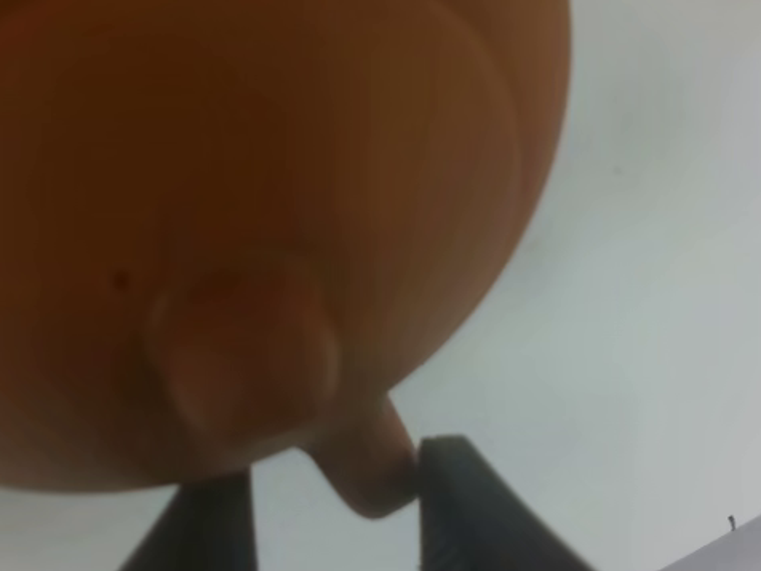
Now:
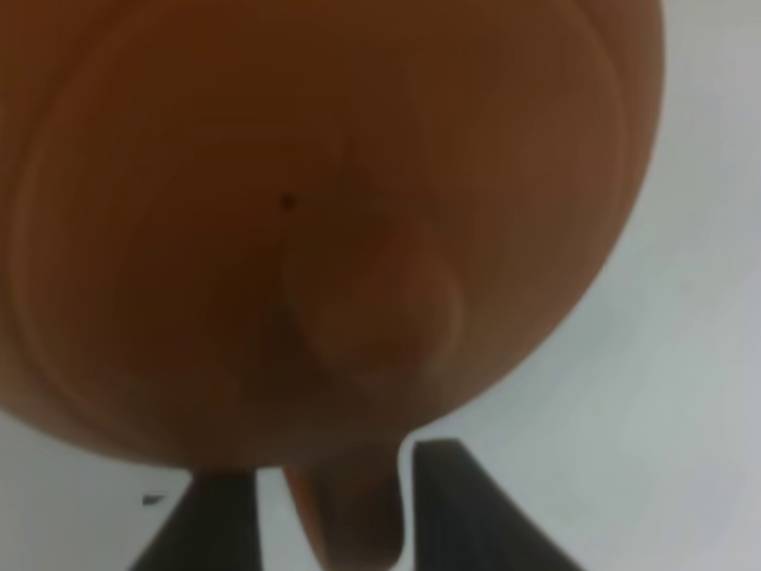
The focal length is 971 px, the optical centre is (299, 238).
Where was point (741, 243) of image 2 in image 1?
[592, 164]
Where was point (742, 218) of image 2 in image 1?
[597, 138]
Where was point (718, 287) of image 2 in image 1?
[565, 206]
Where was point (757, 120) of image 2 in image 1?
[623, 36]
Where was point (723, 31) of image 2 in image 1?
out of view
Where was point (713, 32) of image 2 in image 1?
out of view
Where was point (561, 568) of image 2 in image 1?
on the gripper
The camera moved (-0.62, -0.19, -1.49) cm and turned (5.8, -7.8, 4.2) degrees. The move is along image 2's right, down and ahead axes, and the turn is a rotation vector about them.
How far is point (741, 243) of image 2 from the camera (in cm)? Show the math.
Same point in image 1: (592, 164)
Lens distortion: small
With the camera's turn undone = (592, 164) rotated by (-5.8, 7.8, -4.2) degrees = (739, 234)
Parallax in y = 234 - 243 = -9 px, too small to triangulate
Depth by eye ~ 21.5 cm
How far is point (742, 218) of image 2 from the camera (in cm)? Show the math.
Same point in image 1: (597, 138)
Lens distortion: small
With the camera's turn undone = (597, 138) rotated by (-5.8, 7.8, -4.2) degrees = (741, 207)
Parallax in y = 207 - 218 = -11 px
Pixels from centre = 207 - 238 = -31 px
Depth = (focal length * move down - pixels from centre * move ahead) / parallax = (971 * (-0.19) - (-31) * (-1.49)) / (-11) = (-184.49 - 46.19) / (-11) = -230.68 / (-11) = 21.0 cm
